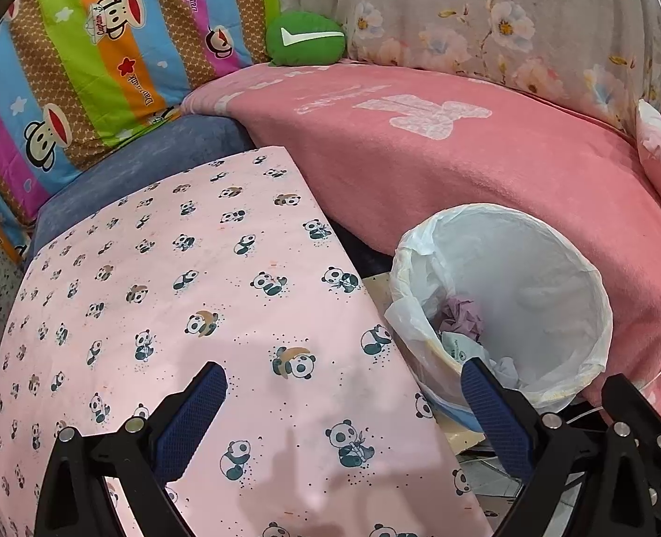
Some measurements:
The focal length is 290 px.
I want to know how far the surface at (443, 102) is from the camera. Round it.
About 53 centimeters.
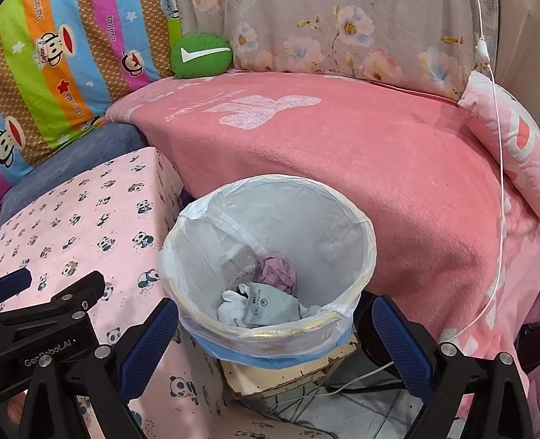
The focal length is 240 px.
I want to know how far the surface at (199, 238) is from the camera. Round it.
About 32 centimeters.
